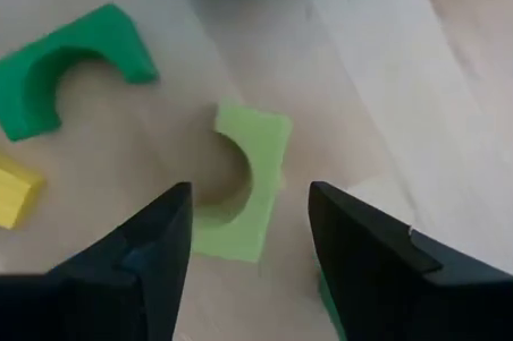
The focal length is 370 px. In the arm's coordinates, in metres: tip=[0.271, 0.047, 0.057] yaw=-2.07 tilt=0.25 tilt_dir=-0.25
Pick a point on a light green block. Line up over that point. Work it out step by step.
Light green block: pixel (227, 237)
Where the gripper would land: (254, 174)
Error right in the picture ≈ -0.010 m
Error up in the picture ≈ -0.026 m
Picture right, in the arm's axes = (cos(yaw), sin(yaw)) = (cos(-2.07), sin(-2.07)) = (-0.479, -0.878)
Picture up, in the arm's axes = (-sin(yaw), cos(yaw)) = (0.878, -0.479)
Move = error right × picture right + error up × picture up = -0.010 × (-0.479, -0.878) + (-0.026) × (0.878, -0.479) = (-0.018, 0.021) m
Target = tip + move = (0.271, 0.047) + (-0.018, 0.021) = (0.253, 0.068) m
Distance to move = √((-0.018)² + 0.021²) = 0.028 m
Lined up before the move (within 0.02 m)? 0.028 ≥ 0.02, so no
